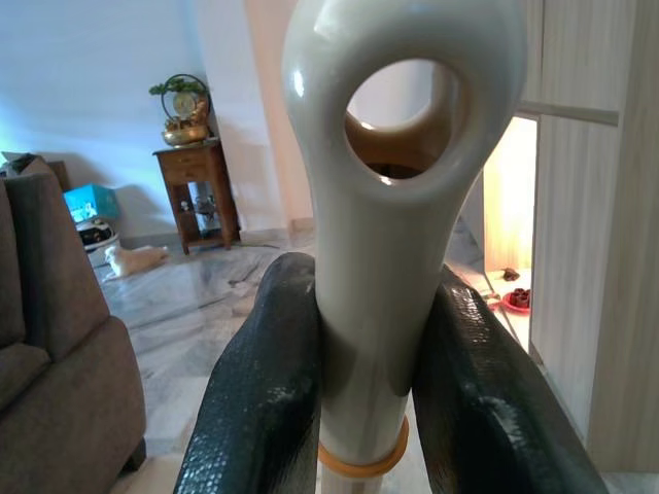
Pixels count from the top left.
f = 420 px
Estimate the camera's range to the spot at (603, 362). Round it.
82 cm
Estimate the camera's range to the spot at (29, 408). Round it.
76 cm
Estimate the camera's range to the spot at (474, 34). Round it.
9 cm
